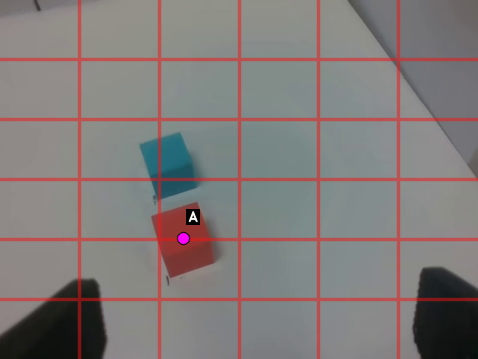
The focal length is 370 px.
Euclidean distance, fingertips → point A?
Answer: Approx. 7.9 inches
